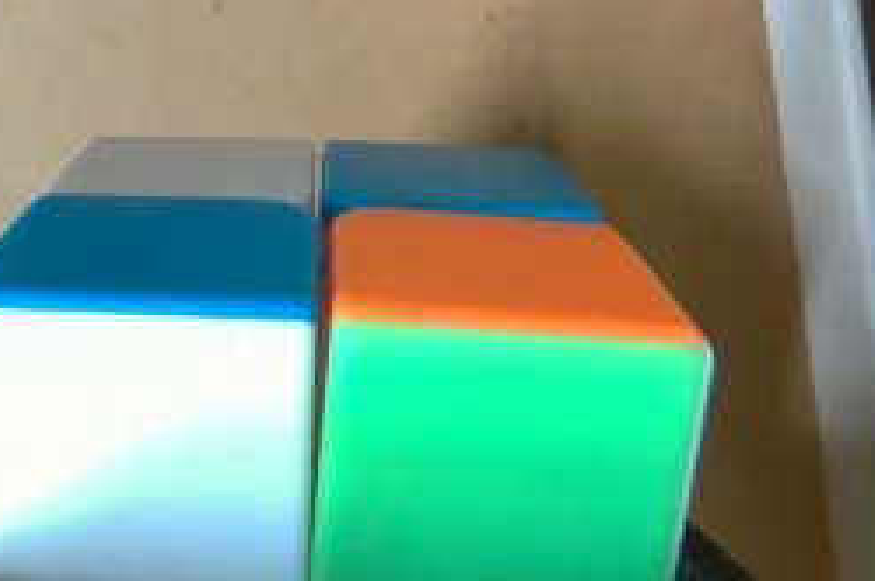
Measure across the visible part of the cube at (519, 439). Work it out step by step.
Physical size ≈ 2.5 cm
Endpoints: (323, 428), (693, 449)
Apparent size = sqrt((693 - 323)^2 + (449 - 428)^2) = 371 px
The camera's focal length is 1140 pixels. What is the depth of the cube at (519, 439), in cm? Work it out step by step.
Distance from the camera = focal length * physical size / apparent size = 1140 * 2.5 / 371 = 7.7 cm
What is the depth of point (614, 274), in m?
0.084
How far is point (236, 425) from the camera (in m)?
0.075
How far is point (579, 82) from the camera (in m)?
0.182
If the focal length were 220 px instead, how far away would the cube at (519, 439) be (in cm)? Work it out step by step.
Distance from the camera = focal length * physical size / apparent size = 220 * 2.5 / 371 = 1.5 cm
